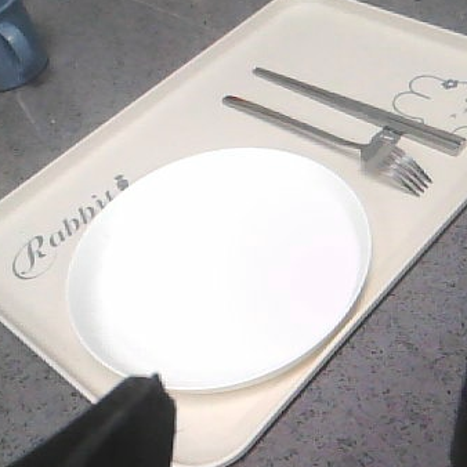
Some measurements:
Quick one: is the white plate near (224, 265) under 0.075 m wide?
no
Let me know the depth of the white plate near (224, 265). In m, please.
0.418
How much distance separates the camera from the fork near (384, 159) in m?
0.449
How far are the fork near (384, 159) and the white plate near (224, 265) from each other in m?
0.128
